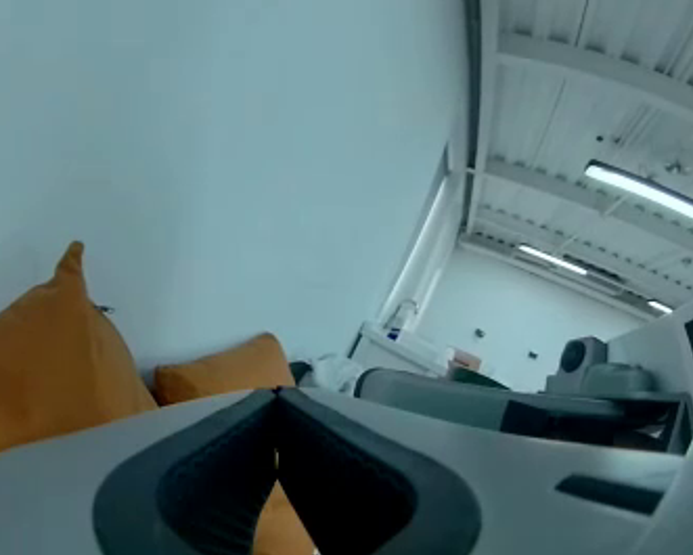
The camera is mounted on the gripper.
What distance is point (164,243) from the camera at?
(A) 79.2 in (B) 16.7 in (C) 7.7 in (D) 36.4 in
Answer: (B)
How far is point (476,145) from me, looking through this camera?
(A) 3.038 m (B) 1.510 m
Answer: (A)
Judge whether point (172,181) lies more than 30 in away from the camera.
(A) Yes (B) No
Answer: (B)
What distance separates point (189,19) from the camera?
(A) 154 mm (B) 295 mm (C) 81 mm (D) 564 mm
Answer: (B)
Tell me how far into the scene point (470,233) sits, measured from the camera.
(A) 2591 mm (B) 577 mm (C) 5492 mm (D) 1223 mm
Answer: (C)
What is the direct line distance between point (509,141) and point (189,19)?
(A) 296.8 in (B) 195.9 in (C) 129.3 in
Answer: (C)
